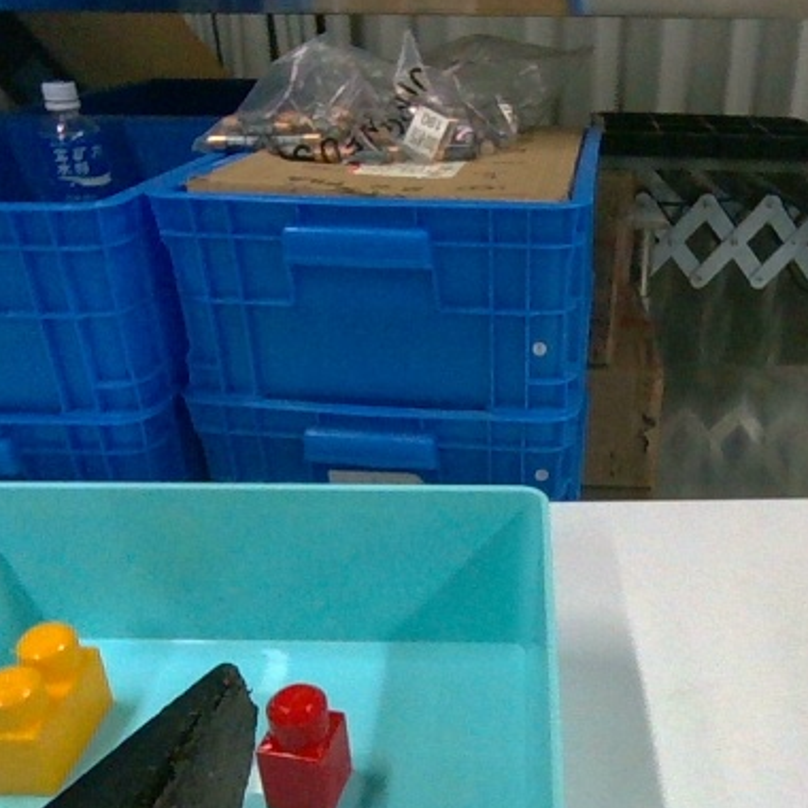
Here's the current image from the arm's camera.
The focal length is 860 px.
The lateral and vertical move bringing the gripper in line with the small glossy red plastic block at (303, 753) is 0.10 metres left and 0.22 metres down.
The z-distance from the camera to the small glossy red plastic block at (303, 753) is 0.37 metres.
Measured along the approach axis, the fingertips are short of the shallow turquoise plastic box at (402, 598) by 0.30 metres.
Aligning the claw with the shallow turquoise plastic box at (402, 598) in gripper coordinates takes 0.08 metres left and 0.23 metres down.
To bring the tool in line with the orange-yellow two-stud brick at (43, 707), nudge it left.
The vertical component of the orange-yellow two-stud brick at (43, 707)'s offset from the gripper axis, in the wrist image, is 0.21 metres down.
